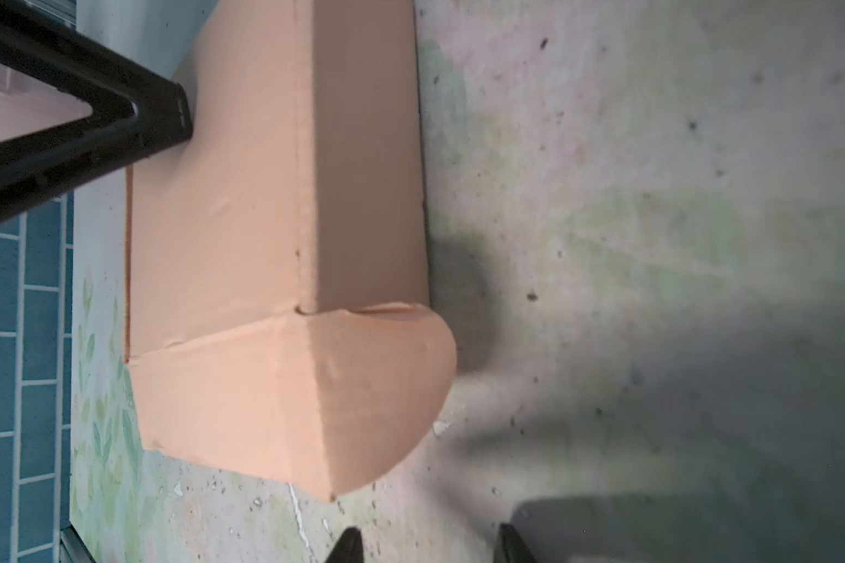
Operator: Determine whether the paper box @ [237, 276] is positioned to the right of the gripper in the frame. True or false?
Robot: false
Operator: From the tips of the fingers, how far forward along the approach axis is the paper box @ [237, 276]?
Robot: 0.034 m ahead.
